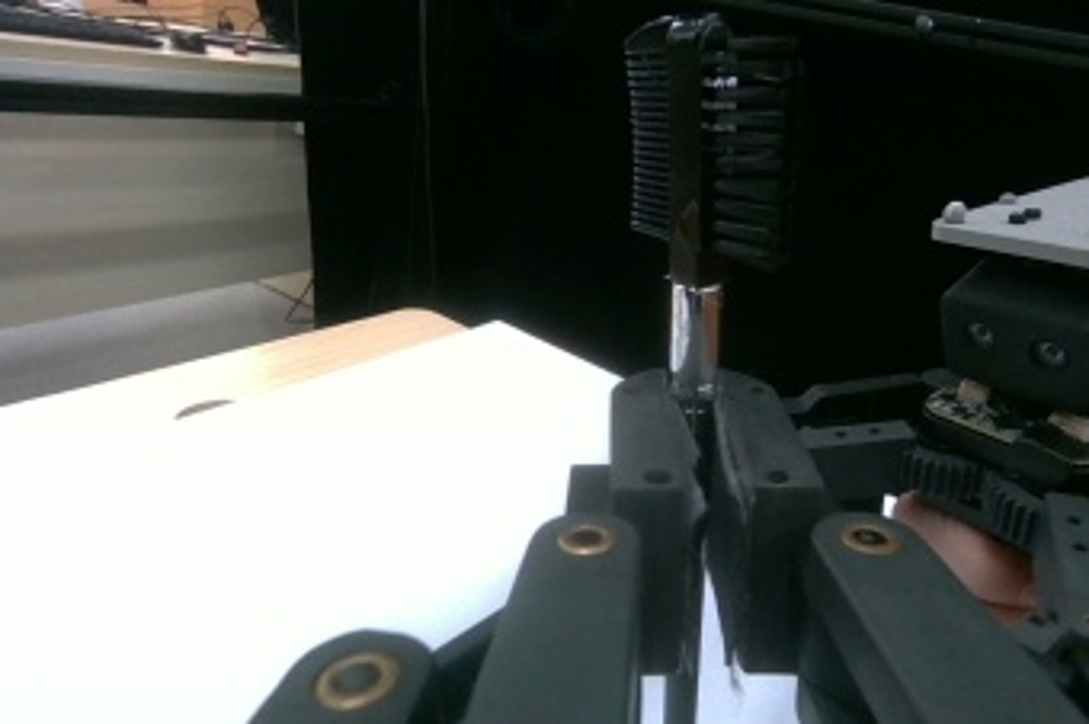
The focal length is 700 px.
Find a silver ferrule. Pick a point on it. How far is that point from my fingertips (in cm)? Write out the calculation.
Where the fingertips would meet: at (682, 430), depth ~ 11.4 cm
Silver ferrule: at (693, 315), depth ~ 9.8 cm
Ahead = object depth - fingertip depth = 9.8 - 11.4 = -1.6 cm
Right of the fingertips ~ 0.0 cm
Down from the fingertips ~ -1.7 cm
Total distance = sqrt(ahead**2 + right**2 + down**2) = sqrt((-1.6)**2 + 0.0**2 + (-1.7)**2) = 2.3 cm
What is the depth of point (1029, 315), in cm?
18.3
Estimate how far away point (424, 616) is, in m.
0.32
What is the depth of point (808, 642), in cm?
7.7
